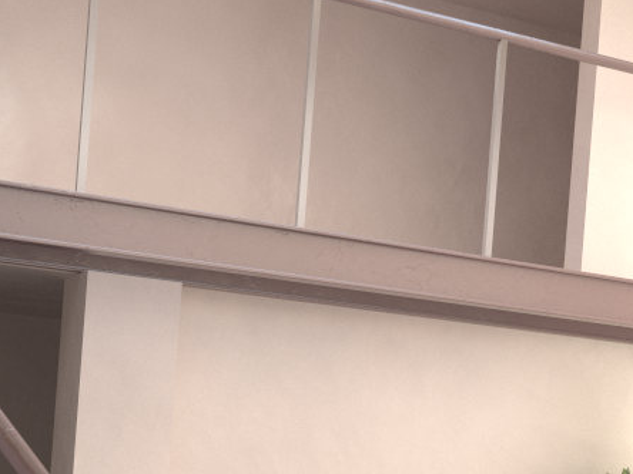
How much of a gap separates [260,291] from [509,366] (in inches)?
53.4

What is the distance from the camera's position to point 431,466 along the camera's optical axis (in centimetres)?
612

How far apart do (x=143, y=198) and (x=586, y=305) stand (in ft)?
9.65

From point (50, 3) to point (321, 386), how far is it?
292 cm

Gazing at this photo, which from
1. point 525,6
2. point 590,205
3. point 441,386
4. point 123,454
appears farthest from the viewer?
point 525,6

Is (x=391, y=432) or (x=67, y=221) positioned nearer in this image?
(x=67, y=221)

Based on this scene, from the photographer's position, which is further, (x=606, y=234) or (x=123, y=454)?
(x=606, y=234)

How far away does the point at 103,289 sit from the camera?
214 inches

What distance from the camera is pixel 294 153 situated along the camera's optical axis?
803 centimetres

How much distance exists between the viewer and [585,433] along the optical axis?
21.3 feet

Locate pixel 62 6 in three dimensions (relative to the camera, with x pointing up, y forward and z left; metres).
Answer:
(1.24, 7.59, 1.39)

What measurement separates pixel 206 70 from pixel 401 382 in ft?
8.57

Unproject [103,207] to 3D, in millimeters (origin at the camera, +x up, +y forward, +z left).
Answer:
(97, 4941, 784)

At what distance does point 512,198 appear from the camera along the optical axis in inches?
338

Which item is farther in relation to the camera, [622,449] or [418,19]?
[622,449]

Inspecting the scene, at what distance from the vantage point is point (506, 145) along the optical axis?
340 inches

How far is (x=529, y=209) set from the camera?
8642 millimetres

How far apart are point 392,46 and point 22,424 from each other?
3.26 m

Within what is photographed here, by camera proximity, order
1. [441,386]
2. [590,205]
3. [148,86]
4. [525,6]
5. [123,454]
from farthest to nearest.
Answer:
1. [525,6]
2. [148,86]
3. [590,205]
4. [441,386]
5. [123,454]

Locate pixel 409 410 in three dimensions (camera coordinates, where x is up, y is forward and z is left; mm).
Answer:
(-825, 6117, -443)

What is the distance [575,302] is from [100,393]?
2095mm

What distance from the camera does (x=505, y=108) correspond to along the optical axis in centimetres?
865

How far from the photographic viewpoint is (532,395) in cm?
639
